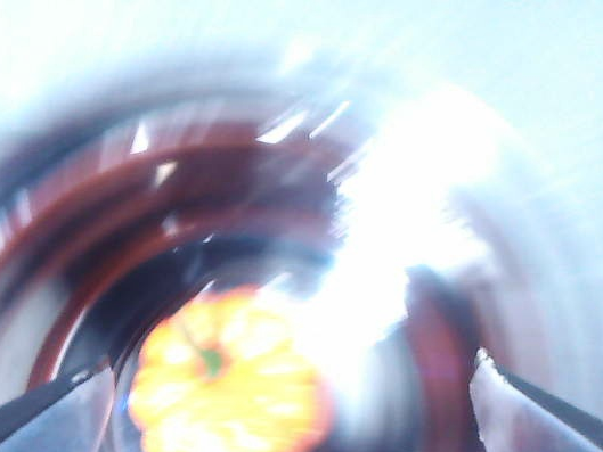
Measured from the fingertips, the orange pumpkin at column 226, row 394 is six centimetres away.
